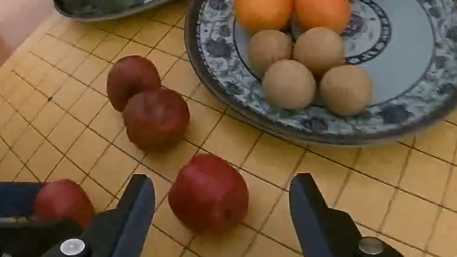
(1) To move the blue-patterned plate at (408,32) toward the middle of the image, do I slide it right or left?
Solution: Left
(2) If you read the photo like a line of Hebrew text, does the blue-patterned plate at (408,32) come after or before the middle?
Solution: Before
